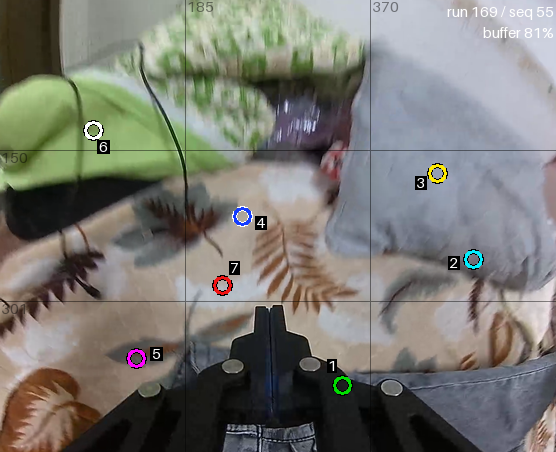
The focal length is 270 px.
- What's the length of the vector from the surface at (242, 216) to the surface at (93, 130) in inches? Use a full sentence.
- From the surface at (242, 216) to the surface at (93, 130) it is 9.2 inches.
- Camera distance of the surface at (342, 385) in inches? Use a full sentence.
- From where the picture was taken, the surface at (342, 385) is about 2.7 inches away.
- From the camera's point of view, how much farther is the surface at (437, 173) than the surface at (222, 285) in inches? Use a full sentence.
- The depth gap between the surface at (222, 285) and the farther surface at (437, 173) is 2.7 inches.
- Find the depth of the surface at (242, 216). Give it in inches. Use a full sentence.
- The camera sees the surface at (242, 216) at a depth of 14.5 inches.
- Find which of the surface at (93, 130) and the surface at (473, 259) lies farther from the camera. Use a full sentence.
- Given the surface at (93, 130) and the surface at (473, 259), the farther one from the lens is the surface at (473, 259).
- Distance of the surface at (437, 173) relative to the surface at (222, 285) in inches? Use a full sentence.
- Measured in 3D, the distance from the surface at (222, 285) to the surface at (437, 173) is 14.3 inches.
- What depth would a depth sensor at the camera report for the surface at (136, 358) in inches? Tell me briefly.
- The surface at (136, 358) is at a depth of 8.3 inches.
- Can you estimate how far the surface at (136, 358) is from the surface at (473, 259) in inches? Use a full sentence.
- The 3D distance between the surface at (473, 259) and the surface at (136, 358) comes to 21.6 inches.
